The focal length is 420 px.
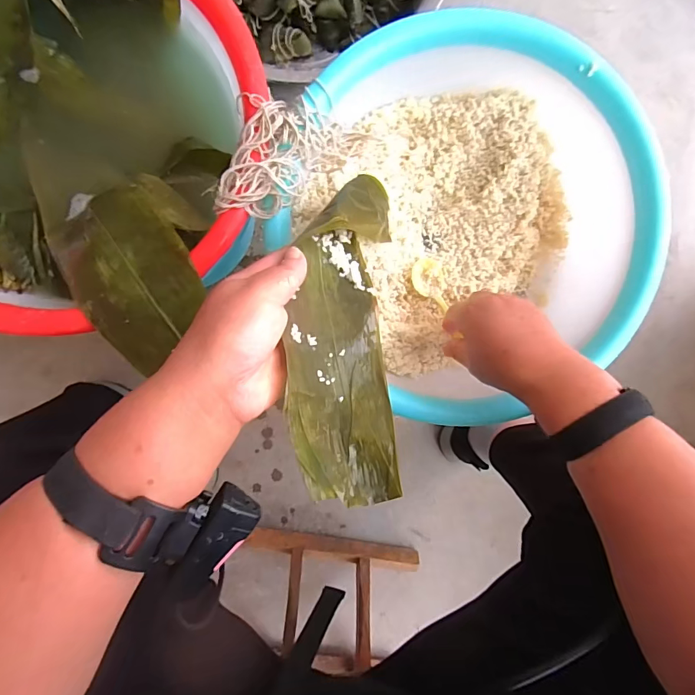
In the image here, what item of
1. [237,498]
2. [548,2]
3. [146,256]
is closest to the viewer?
[237,498]

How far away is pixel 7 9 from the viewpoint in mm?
377

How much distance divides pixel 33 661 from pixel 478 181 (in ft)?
1.75

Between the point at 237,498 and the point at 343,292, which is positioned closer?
the point at 237,498

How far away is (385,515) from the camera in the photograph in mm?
770

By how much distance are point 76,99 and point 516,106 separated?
44.4cm

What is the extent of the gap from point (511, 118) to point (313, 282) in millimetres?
290

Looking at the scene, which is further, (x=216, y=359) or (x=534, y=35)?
(x=534, y=35)

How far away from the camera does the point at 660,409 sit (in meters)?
0.77

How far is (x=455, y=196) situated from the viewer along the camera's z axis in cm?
48.8

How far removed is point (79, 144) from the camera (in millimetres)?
423

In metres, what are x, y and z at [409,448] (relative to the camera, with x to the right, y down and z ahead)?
(0.112, 0.184, 0.767)

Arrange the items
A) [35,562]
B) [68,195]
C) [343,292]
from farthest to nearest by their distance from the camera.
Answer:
[68,195]
[343,292]
[35,562]

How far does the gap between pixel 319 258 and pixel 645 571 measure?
0.30 metres

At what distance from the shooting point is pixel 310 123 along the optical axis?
0.37 m

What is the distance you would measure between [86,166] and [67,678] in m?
0.43

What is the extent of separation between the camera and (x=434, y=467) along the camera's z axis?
0.77 meters

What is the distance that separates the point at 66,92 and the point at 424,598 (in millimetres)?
911

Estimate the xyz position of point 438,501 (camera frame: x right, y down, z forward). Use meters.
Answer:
(0.166, 0.284, 0.772)

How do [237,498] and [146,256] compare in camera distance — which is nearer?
[237,498]

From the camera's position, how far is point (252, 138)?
36.3cm

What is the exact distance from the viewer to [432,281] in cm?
47.8

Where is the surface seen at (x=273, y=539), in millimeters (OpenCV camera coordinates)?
(-133, 343, 747)
